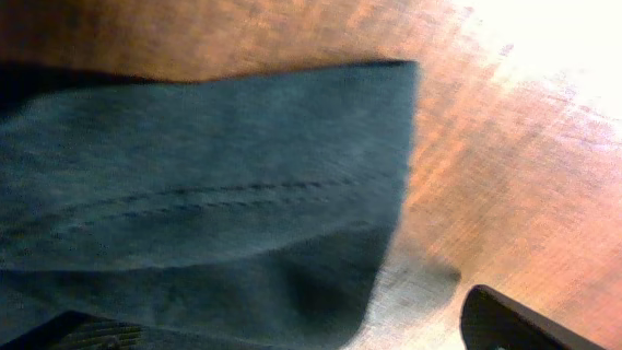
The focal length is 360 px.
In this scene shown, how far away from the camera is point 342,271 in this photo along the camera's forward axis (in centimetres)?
9.4

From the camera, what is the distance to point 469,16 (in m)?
0.063

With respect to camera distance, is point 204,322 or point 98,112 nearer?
point 98,112

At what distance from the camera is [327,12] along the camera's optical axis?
6.1cm

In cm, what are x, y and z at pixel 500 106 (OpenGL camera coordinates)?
(3.8, 1.4, -7.3)

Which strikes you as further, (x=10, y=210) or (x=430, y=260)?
(x=430, y=260)

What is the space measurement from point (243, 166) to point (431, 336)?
8.5cm

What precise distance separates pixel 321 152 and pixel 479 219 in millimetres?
46

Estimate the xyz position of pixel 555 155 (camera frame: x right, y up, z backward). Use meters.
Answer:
(0.054, 0.004, -0.080)

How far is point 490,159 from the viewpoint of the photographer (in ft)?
0.260

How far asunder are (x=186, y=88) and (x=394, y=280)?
72 millimetres

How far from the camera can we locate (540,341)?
6.7cm

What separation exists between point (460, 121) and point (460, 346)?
81 mm

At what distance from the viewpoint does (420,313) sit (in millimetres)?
106

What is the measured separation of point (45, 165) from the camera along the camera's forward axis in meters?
0.062

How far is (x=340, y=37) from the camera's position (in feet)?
0.208

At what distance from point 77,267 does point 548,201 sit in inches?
4.20

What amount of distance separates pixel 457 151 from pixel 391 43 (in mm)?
29

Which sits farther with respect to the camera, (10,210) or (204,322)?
(204,322)

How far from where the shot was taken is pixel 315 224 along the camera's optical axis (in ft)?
0.256

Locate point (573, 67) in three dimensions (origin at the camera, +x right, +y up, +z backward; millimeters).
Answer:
(51, 21, -69)
